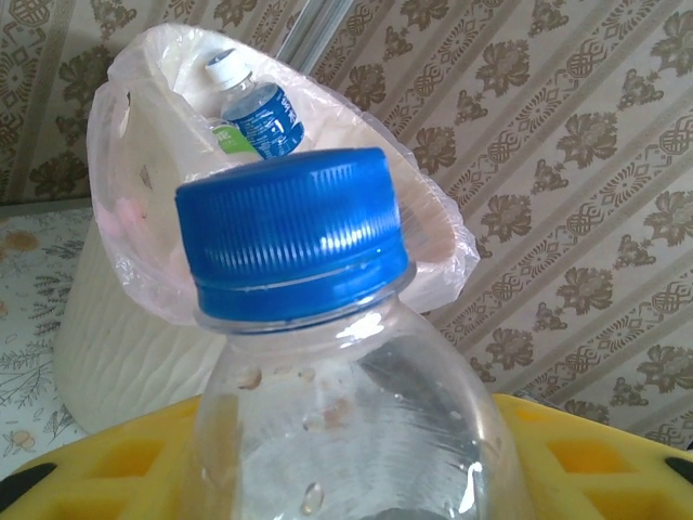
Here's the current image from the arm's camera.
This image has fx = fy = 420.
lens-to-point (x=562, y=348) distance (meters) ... 0.581
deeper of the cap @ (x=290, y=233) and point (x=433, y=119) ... point (x=433, y=119)
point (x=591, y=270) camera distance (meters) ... 0.544
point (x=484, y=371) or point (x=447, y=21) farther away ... point (x=484, y=371)
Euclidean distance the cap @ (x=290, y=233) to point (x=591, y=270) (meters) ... 0.578
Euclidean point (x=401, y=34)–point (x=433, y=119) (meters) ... 0.127
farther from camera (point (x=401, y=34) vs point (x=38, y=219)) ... point (x=401, y=34)
